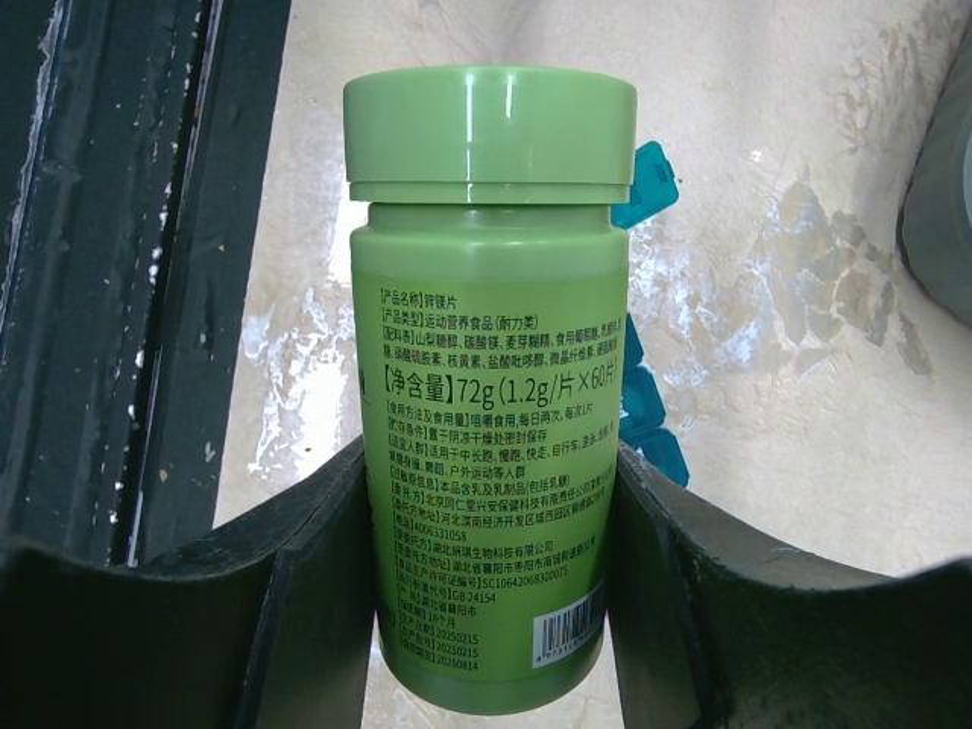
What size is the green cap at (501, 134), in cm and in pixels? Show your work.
True size: about 4.5 cm
Endpoints: (345, 134), (634, 134)
Size in the image = 634 - 345 = 289 px
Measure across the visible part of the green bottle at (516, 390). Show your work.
True size: about 4.5 cm
Endpoints: (360, 390), (618, 390)
Size in the image = 618 - 360 = 258 px
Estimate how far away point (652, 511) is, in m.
0.10
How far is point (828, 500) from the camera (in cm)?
28.7
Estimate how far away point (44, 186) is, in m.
0.27
